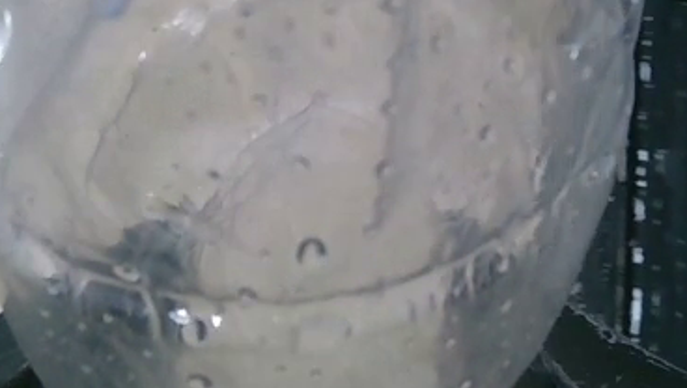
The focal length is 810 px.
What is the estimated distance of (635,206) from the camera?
354mm

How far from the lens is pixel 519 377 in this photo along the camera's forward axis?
8.9 cm

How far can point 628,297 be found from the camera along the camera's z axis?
1.121 feet

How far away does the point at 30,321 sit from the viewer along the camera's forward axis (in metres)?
0.10

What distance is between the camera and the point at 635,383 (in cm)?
7.8

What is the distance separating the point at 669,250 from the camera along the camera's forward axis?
0.35 metres

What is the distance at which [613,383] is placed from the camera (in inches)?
3.07

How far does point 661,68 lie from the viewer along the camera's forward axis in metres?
0.38
